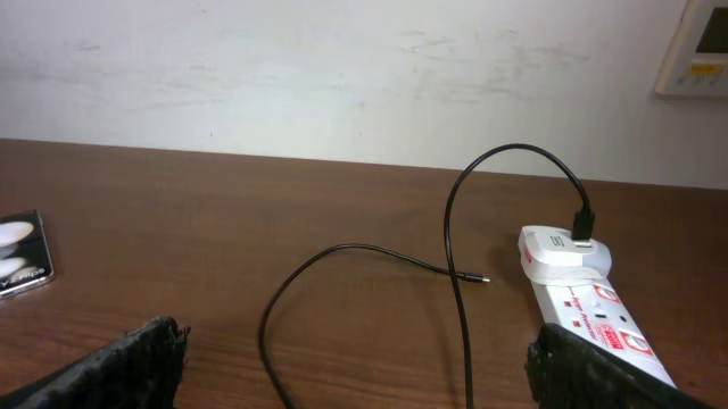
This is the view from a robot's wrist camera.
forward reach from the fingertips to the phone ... 0.233 metres
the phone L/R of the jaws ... Left
